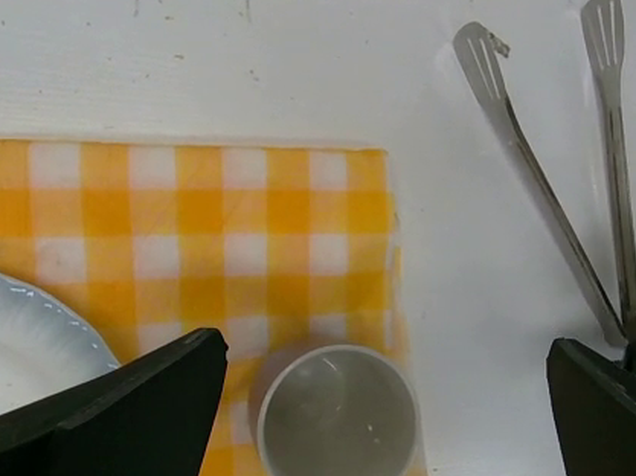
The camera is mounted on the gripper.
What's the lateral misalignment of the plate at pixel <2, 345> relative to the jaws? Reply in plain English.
Centering the tool tip on the plate at pixel <2, 345> calls for a sideways translation of 19.9cm left.
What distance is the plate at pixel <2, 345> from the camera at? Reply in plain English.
The distance between the lens and the plate at pixel <2, 345> is 29.9cm.
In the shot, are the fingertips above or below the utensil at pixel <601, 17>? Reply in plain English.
In the shot, the fingertips are below the utensil at pixel <601, 17>.
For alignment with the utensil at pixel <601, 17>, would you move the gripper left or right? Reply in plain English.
The side of the gripper that the utensil at pixel <601, 17> is on is the right.
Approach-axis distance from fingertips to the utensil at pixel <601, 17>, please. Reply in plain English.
Ignoring sideways offset, the utensil at pixel <601, 17> is ahead of the fingertips along the gripper's axis by 37.7cm.
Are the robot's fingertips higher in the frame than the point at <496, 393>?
Yes.
